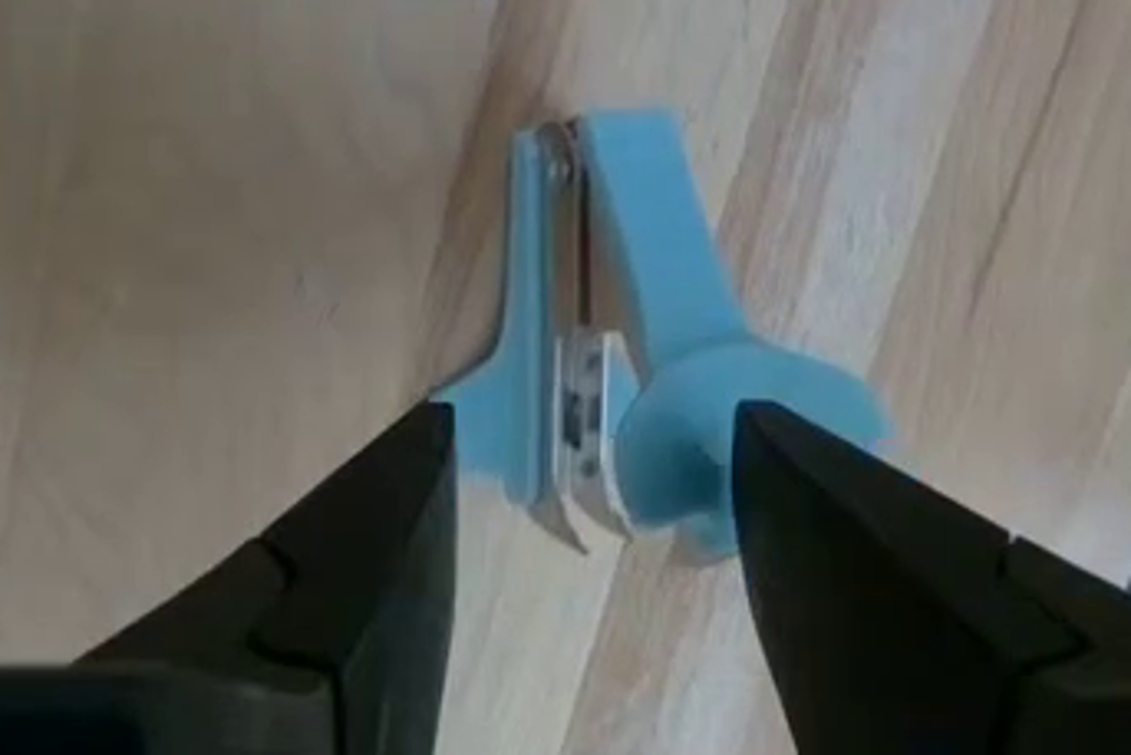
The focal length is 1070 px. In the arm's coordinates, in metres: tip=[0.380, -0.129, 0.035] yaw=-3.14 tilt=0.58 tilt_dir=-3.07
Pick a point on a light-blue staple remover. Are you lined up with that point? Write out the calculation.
Light-blue staple remover: at (605, 321)
Where the gripper would land: (588, 437)
Gap right in the image ≈ 0.012 m
Gap up in the image ≈ 0.006 m
Image right, in the arm's axes = (cos(yaw), sin(yaw)) = (cos(-3.14), sin(-3.14)) = (-1.000, -0.002)
Image up, in the arm's axes = (-sin(yaw), cos(yaw)) = (0.002, -1.000)
Move = gap right × image right + gap up × image up = 0.012 × (-1.000, -0.002) + 0.006 × (0.002, -1.000) = (-0.012, -0.006) m
Goal = tip + move = (0.380, -0.129) + (-0.012, -0.006) = (0.368, -0.135) m
Distance to move = √((-0.012)² + (-0.006)²) = 0.013 m
Lined up (within 0.02 m)? 0.013 < 0.02, so yes
